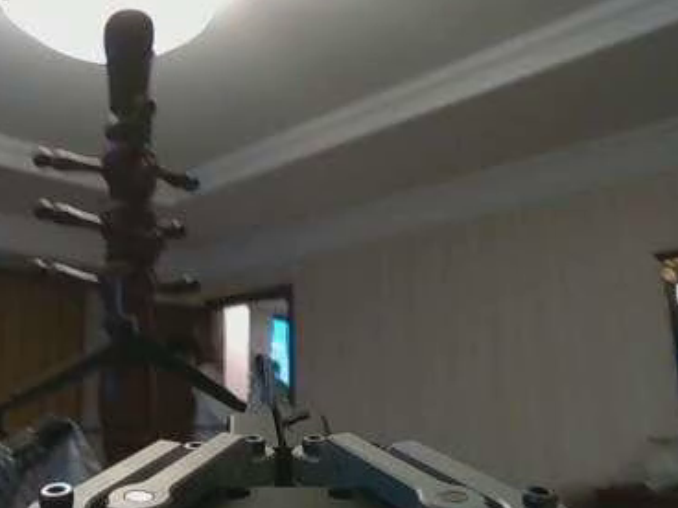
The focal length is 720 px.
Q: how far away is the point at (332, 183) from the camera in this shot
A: 424 cm
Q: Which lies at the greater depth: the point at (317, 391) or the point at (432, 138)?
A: the point at (317, 391)
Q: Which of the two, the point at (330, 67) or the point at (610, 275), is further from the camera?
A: the point at (610, 275)
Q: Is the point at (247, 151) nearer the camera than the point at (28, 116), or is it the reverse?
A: the point at (28, 116)
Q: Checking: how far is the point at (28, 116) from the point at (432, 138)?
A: 199 cm
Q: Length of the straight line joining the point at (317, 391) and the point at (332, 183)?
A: 145 cm
